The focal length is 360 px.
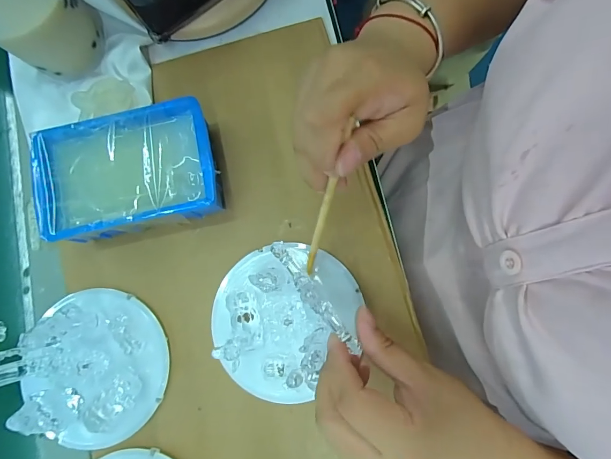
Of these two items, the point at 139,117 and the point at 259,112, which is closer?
the point at 139,117

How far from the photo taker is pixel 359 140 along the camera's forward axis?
0.196m

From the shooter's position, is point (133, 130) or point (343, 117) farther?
point (133, 130)

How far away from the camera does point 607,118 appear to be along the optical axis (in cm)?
17.3

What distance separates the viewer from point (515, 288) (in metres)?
0.216

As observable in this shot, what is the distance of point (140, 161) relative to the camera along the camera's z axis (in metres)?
0.297

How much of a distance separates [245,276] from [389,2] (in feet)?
0.774

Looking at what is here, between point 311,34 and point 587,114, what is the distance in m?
0.259

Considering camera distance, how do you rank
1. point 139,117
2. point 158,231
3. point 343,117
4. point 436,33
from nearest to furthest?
point 343,117 < point 436,33 < point 139,117 < point 158,231

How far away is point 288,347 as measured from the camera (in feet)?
0.966

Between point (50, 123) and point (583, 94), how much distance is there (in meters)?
0.416

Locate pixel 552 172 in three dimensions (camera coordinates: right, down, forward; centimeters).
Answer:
(13.2, -3.0, 19.3)

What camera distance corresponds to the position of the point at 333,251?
1.042 feet

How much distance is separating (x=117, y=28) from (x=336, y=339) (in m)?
0.383

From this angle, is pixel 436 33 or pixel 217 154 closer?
pixel 436 33

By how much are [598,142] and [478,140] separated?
0.252ft

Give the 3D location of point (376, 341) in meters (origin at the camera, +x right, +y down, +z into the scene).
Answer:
(0.043, 0.068, 0.218)

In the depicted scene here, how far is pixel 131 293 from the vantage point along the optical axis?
327 mm

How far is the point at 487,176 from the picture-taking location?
0.228m

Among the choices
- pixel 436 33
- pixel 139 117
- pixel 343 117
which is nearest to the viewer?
pixel 343 117

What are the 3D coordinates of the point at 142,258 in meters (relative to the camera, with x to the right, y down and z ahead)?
(-0.150, 0.026, 0.334)

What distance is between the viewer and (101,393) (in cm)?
30.1

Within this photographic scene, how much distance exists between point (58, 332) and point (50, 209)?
0.342 feet
